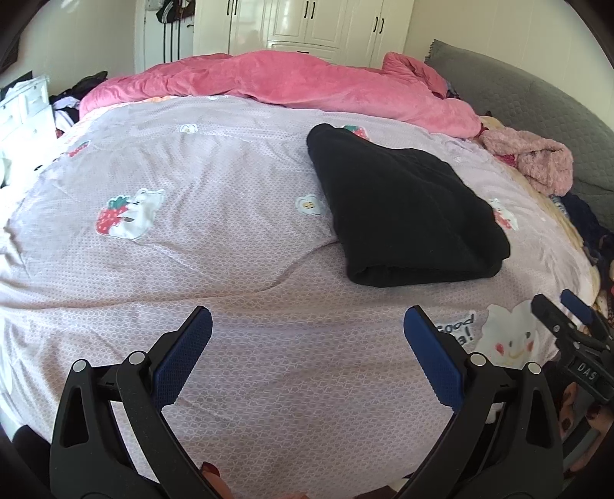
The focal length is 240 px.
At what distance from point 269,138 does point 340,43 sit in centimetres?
261.9

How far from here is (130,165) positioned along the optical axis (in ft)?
0.877

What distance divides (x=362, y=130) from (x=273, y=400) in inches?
18.60

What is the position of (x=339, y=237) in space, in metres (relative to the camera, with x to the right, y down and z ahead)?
(0.027, -0.006, 0.195)

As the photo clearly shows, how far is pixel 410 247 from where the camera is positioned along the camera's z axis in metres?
0.176

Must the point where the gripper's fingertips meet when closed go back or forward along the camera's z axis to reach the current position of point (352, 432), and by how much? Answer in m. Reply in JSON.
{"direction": "back", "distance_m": 0.019}

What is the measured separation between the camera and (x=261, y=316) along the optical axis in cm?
15.7

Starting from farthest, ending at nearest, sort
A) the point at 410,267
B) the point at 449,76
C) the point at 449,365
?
the point at 449,76 → the point at 410,267 → the point at 449,365

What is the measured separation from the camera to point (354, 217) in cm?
19.5

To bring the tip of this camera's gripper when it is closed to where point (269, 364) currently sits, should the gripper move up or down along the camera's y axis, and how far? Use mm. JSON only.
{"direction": "down", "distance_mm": 43}

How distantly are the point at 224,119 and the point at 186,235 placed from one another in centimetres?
30.9

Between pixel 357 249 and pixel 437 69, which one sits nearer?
pixel 357 249

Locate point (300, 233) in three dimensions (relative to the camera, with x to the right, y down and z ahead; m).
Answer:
(-0.006, -0.011, 0.234)

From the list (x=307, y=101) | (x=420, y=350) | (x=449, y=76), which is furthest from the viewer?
(x=449, y=76)

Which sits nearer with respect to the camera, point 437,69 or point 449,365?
point 449,365

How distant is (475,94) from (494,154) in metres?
0.876

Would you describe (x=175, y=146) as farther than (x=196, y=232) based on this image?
Yes

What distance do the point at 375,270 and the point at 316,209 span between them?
0.113m

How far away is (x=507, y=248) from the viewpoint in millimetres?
196

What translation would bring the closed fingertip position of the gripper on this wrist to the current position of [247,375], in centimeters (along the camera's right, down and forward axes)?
(-3.8, 4.9, 0.1)

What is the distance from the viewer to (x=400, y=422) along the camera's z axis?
11.5 cm

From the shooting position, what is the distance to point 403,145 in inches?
16.84

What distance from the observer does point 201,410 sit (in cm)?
10.9

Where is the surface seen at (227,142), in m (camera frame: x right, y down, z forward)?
(-0.125, -0.161, 0.335)

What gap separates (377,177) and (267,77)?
480 millimetres

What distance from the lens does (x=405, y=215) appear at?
7.59 inches

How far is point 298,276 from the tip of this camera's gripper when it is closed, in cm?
6.3
